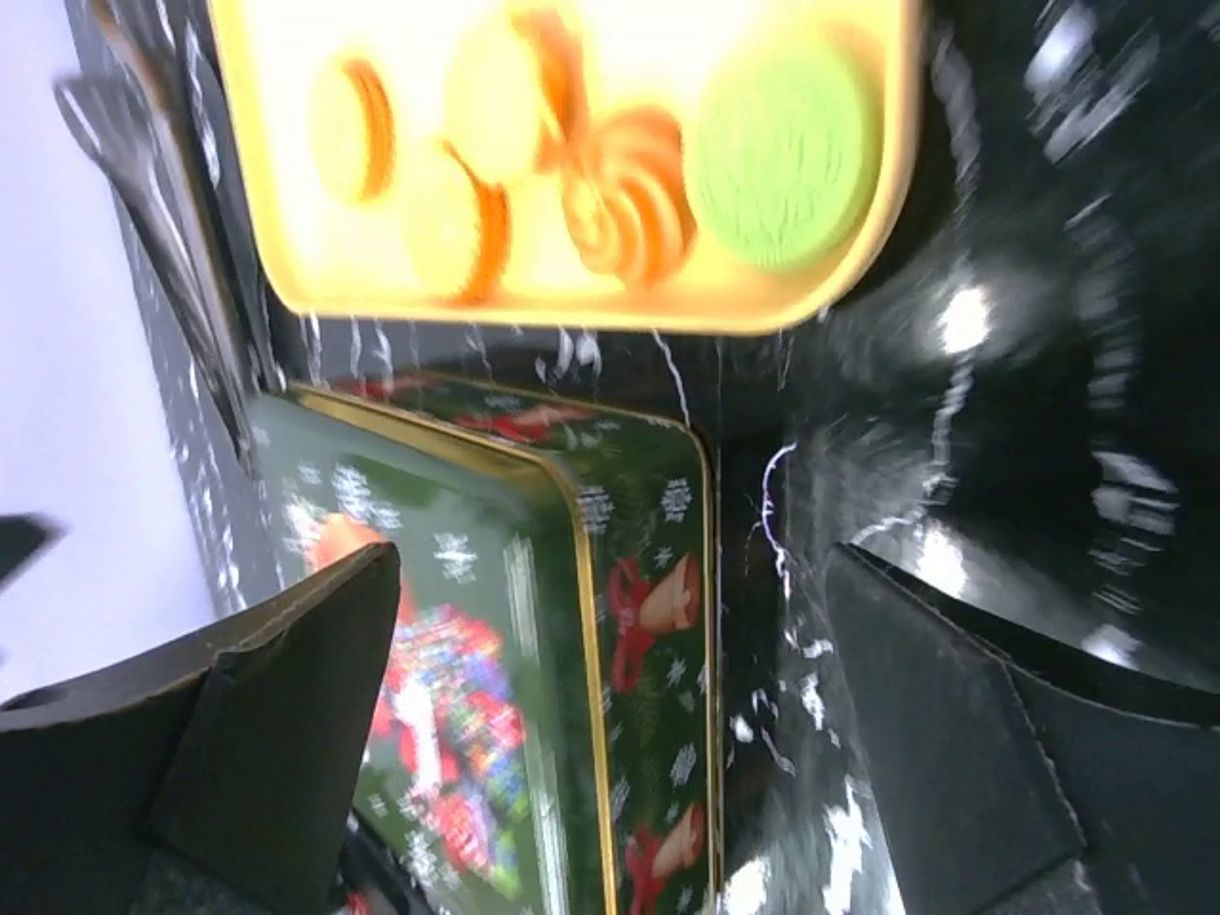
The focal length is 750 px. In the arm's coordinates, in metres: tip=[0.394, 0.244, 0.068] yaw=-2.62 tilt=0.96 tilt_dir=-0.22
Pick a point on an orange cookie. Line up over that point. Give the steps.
Orange cookie: pixel (630, 218)
Spot straight below the gripper: (769, 500)
Error right in the picture ≈ -0.029 m
Error up in the picture ≈ 0.068 m
Picture right, in the arm's axes = (cos(yaw), sin(yaw)) = (cos(-2.62), sin(-2.62)) = (-0.867, -0.498)
Picture up, in the arm's axes = (-sin(yaw), cos(yaw)) = (0.498, -0.867)
Move = error right × picture right + error up × picture up = -0.029 × (-0.867, -0.498) + 0.068 × (0.498, -0.867) = (0.059, -0.045) m
Target = tip + move = (0.394, 0.244) + (0.059, -0.045) = (0.453, 0.199) m
Length of the move = √(0.059² + (-0.045)²) = 0.074 m
Already lined up (within 0.02 m)? 0.074 ≥ 0.02, so no
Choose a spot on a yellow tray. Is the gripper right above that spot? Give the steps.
Yellow tray: pixel (332, 256)
Spot straight below the gripper: (769, 500)
Error right in the picture ≈ -0.220 m
Error up in the picture ≈ 0.058 m
Picture right, in the arm's axes = (cos(yaw), sin(yaw)) = (cos(-2.62), sin(-2.62)) = (-0.867, -0.498)
Picture up, in the arm's axes = (-sin(yaw), cos(yaw)) = (0.498, -0.867)
Move = error right × picture right + error up × picture up = -0.220 × (-0.867, -0.498) + 0.058 × (0.498, -0.867) = (0.220, 0.059) m
Target = tip + move = (0.394, 0.244) + (0.220, 0.059) = (0.614, 0.303) m
Length of the move = √(0.220² + 0.059²) = 0.228 m
Lined up (within 0.02 m)? 0.228 ≥ 0.02, so no
